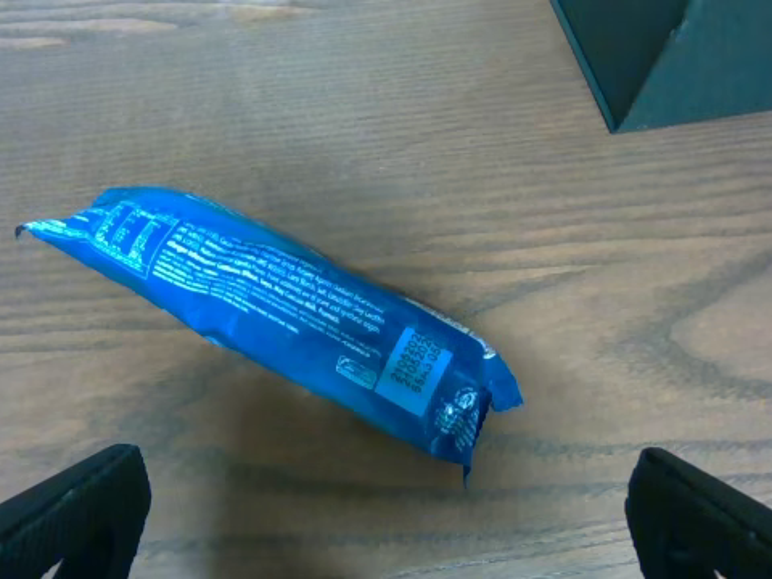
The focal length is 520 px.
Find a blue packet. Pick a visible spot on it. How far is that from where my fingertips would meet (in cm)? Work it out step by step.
Where the fingertips would meet: pixel (378, 476), depth ≈ 9.5 cm
Blue packet: pixel (377, 353), depth ≈ 16.5 cm
Ahead = object depth − fingertip depth = 16.5 − 9.5 = 7.0 cm
Right of the fingertips ≈ -0.1 cm
Down from the fingertips ≈ -1.4 cm
Total distance = √(ahead² + right² + down²) = √(7.0² + (-0.1)² + (-1.4)²) = 7.1 cm
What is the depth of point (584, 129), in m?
0.252
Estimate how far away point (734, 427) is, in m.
0.195
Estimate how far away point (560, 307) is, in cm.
21.4
